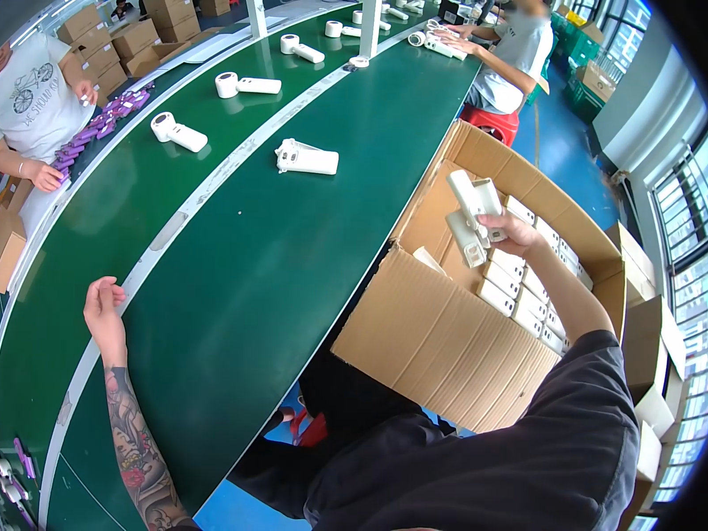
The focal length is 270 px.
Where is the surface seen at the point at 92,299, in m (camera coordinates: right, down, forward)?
(-0.390, 0.050, 0.263)

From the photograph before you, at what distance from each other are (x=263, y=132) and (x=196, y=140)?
0.481 feet

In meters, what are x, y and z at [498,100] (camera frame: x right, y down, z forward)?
(0.713, -0.775, 0.981)

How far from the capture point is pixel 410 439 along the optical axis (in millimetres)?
395

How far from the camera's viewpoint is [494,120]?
1122mm

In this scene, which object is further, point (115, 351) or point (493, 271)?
point (493, 271)

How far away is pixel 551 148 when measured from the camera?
5.913 feet

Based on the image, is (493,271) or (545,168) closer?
(493,271)

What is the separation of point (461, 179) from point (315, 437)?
2.012 ft

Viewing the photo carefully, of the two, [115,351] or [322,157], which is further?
[322,157]

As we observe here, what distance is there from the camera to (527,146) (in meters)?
1.67

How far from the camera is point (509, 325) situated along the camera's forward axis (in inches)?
15.63

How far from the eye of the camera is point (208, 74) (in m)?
0.61

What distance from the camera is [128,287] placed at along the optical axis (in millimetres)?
343

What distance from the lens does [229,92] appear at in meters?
0.53

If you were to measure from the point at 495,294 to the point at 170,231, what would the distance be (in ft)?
2.17

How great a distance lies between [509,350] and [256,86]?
30.42 inches

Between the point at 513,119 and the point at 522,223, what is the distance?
118.2cm

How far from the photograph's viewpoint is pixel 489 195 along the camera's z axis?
1.409 ft

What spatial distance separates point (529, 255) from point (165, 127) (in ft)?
2.53

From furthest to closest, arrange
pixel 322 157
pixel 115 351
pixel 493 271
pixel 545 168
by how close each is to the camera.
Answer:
pixel 545 168, pixel 493 271, pixel 322 157, pixel 115 351

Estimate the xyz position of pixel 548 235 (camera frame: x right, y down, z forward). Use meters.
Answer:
(0.557, -0.087, 0.622)

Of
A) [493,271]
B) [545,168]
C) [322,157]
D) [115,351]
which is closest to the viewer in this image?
[115,351]
